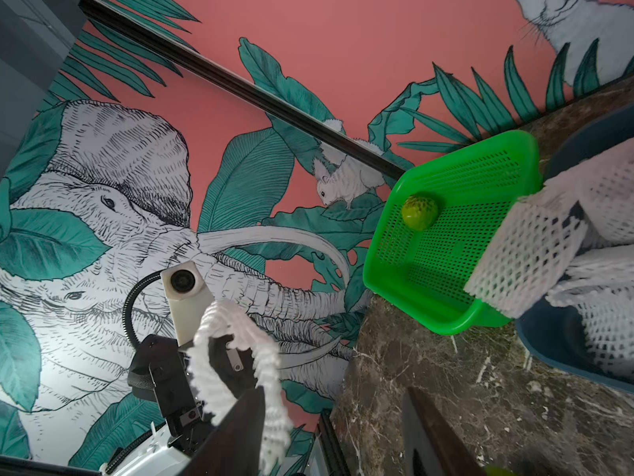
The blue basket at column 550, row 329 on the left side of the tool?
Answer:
no
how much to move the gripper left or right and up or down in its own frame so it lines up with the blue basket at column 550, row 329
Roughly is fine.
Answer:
right: 23 centimetres; down: 11 centimetres
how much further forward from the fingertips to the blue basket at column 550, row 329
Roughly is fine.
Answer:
16 centimetres
